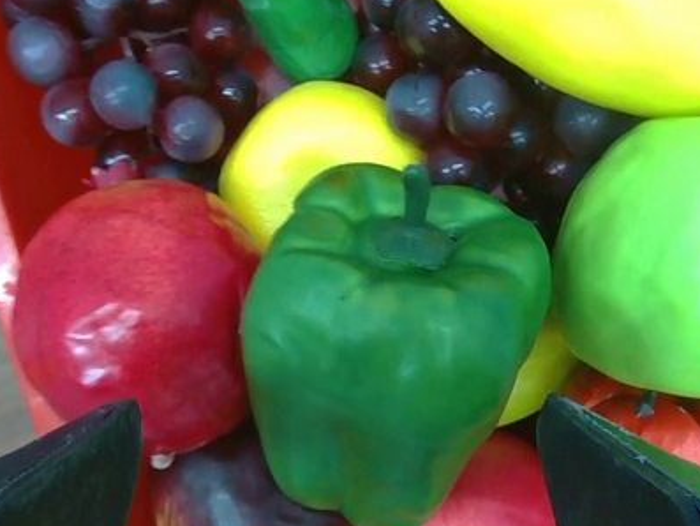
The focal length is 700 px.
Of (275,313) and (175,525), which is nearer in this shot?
(275,313)

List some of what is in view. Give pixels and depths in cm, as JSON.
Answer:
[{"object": "green pepper", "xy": [383, 338], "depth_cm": 14.4}]

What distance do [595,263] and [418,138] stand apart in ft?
0.217

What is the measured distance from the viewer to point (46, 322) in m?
0.167

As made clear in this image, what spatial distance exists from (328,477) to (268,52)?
147mm

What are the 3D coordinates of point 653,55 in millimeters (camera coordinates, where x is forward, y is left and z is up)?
(167, -71, 48)

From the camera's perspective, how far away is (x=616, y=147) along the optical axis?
18.5 centimetres

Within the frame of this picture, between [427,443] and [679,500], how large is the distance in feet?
0.227

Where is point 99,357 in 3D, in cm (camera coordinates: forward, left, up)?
(16.5, 6.0, -2.3)

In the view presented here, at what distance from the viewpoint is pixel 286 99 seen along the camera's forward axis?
22.3cm

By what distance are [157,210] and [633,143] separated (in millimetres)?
121

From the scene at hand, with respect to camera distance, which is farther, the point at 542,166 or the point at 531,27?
the point at 542,166

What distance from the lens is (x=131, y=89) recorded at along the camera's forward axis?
8.17 inches

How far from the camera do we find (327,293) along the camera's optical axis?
14.8 cm

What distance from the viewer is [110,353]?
164 millimetres

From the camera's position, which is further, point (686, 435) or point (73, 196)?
point (73, 196)

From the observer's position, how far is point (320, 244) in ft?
0.508

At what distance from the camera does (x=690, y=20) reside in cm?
16.6
